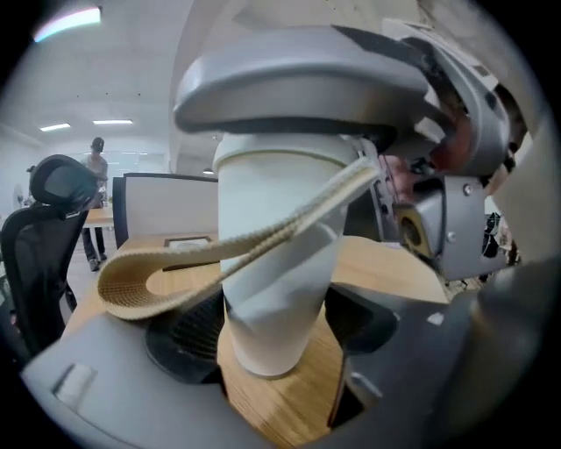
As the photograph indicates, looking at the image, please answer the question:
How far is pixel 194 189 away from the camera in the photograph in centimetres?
52.9

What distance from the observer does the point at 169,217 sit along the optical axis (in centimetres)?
47.7

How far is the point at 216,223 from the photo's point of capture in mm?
624

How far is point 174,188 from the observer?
1.553 ft

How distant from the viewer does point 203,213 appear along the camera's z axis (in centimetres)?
57.4

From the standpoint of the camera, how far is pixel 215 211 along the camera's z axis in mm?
610

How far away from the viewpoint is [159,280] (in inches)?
7.67

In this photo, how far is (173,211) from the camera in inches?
19.12
